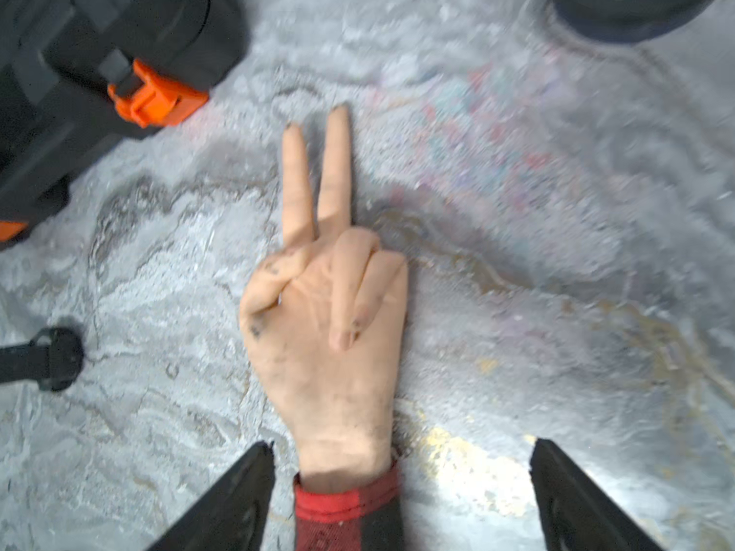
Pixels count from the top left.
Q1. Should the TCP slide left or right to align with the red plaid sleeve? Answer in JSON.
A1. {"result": "left"}

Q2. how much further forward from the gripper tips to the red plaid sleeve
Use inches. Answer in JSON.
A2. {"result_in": 0.9}

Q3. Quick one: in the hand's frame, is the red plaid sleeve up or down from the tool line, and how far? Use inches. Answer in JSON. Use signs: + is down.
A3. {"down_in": 3.0}

